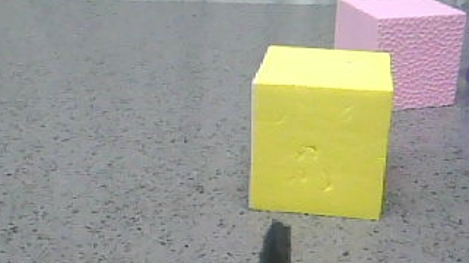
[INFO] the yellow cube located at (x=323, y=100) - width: 58 mm.
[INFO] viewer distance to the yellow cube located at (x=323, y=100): 303 mm.
